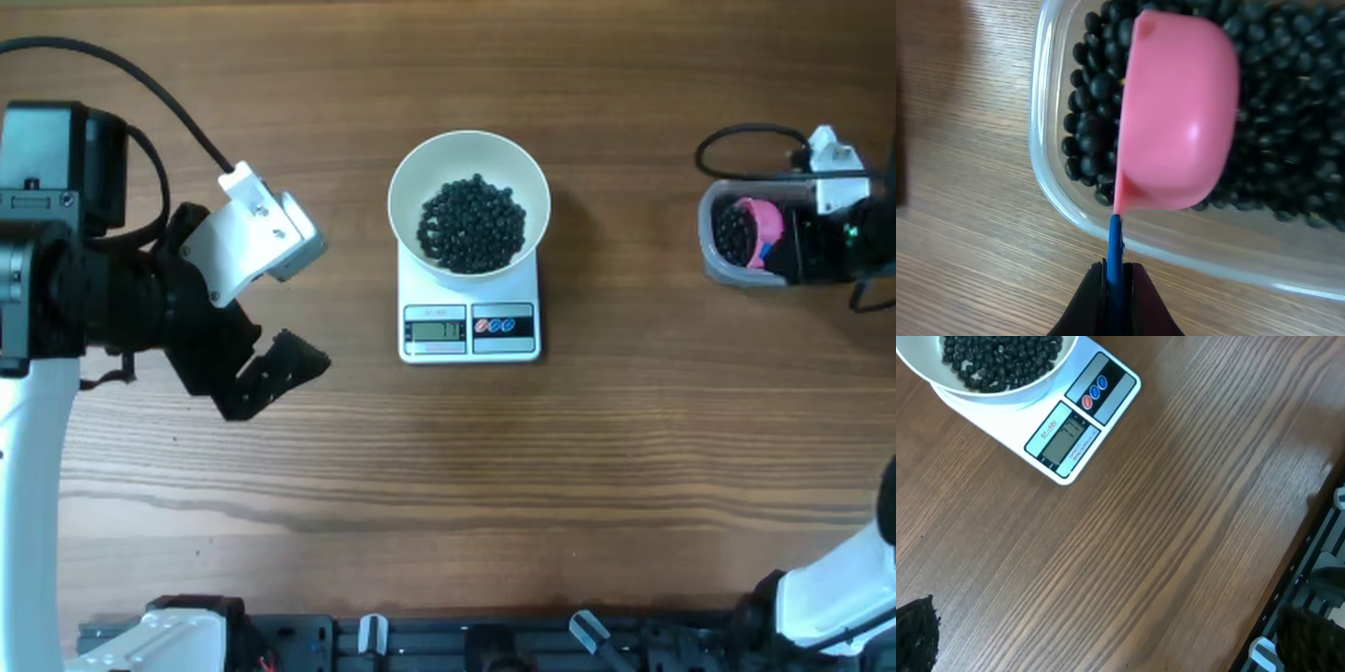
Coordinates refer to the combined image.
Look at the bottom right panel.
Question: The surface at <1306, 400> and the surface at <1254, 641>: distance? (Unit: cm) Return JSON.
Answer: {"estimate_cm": 29.7}

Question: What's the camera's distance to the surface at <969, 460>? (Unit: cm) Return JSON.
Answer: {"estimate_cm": 38.4}

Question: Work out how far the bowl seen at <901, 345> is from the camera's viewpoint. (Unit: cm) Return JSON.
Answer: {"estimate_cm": 29.2}

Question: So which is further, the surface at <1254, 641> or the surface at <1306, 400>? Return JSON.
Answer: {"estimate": "surface at <1306, 400>"}

